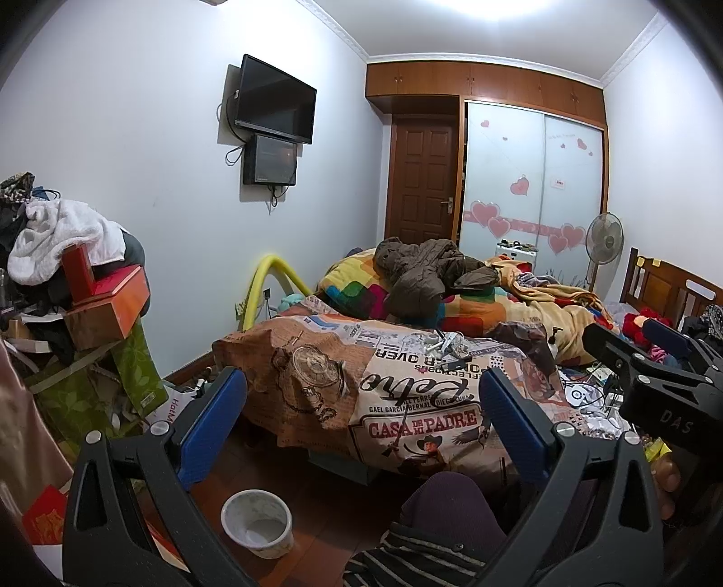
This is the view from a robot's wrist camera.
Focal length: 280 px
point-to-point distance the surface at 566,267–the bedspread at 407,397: 2.5 meters
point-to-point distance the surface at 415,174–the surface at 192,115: 2.7 meters
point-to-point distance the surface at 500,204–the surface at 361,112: 1.7 meters
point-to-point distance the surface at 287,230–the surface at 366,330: 1.2 meters
